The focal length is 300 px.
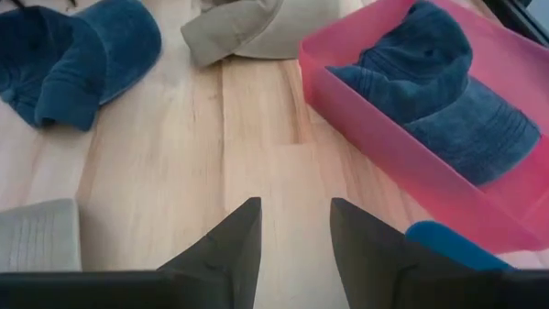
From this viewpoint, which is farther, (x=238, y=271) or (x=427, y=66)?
(x=427, y=66)

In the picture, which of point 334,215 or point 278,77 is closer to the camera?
point 334,215

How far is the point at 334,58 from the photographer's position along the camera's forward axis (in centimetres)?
32.0

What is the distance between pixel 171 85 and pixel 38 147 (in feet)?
0.492

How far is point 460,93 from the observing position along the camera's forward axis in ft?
0.885

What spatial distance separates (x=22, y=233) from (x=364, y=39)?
0.358 m

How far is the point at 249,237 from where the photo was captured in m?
0.073

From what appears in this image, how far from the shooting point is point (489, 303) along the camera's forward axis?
1.58 inches

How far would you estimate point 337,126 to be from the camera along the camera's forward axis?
0.998ft

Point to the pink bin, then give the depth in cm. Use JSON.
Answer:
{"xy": [346, 93], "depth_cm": 25.8}

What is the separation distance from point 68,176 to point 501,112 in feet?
1.336

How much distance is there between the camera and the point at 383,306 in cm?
6.8

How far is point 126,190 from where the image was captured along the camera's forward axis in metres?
0.273

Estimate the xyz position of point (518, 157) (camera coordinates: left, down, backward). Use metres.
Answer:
(-0.211, 0.002, -0.256)

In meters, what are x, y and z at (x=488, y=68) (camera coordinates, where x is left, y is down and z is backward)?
(-0.230, -0.093, -0.321)

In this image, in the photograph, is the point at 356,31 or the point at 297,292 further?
the point at 356,31

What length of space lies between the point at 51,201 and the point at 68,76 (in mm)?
124

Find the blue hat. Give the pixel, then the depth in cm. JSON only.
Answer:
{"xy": [67, 57], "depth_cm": 29.8}

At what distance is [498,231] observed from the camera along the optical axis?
0.207 metres
